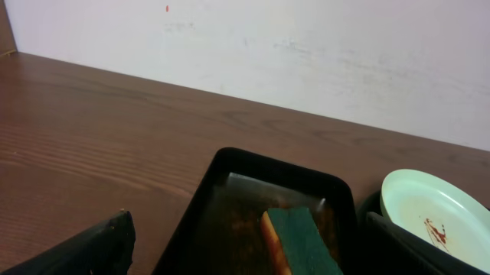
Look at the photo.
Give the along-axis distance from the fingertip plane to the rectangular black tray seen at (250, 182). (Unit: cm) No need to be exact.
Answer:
22
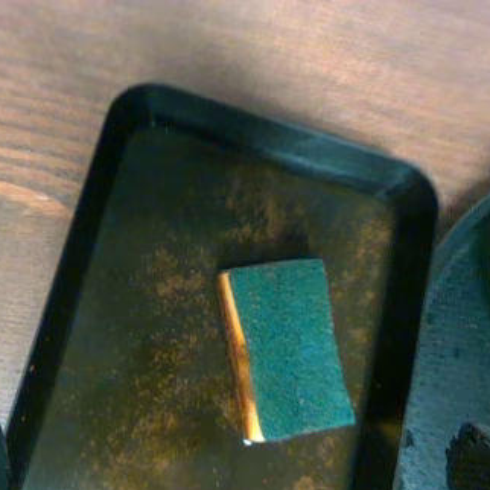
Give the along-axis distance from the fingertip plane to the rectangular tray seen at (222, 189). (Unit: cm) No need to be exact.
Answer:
21
